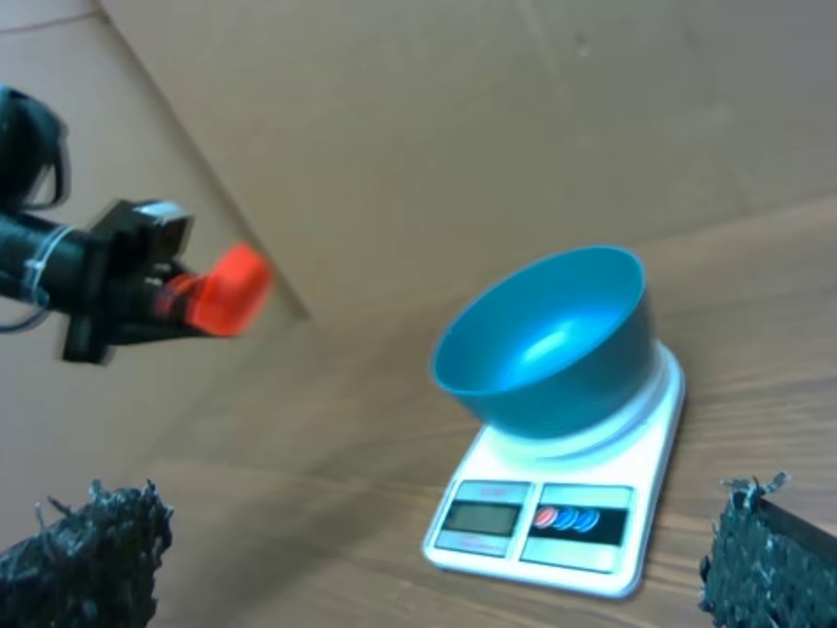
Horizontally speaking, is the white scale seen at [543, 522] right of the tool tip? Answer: Yes.
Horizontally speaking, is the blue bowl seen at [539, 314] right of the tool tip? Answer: Yes.
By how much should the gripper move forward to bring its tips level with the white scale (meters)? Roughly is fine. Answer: About 0.20 meters.
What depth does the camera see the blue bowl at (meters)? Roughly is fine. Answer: About 0.48 meters.
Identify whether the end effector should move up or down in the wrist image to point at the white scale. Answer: Down.
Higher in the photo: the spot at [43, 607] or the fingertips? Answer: The fingertips.
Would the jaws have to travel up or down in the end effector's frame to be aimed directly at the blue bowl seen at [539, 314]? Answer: Down.
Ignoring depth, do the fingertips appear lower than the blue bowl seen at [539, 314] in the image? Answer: Yes.
